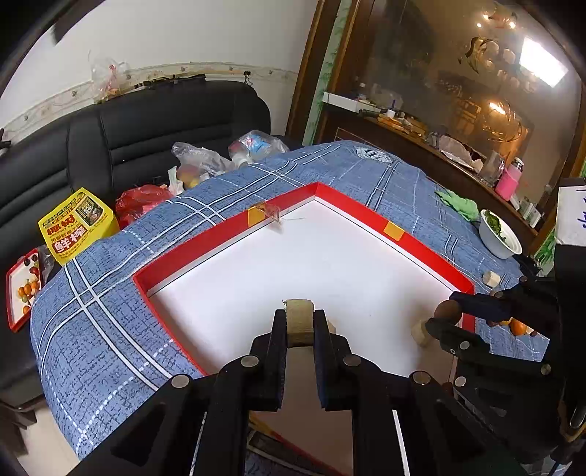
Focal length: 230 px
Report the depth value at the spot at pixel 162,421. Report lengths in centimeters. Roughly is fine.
5 cm
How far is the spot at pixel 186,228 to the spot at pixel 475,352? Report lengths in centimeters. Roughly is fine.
26 cm
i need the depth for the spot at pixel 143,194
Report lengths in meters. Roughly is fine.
0.55 m
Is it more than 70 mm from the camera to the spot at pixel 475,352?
yes
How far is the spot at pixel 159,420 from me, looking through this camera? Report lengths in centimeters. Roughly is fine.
5 cm
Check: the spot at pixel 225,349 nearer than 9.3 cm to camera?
no
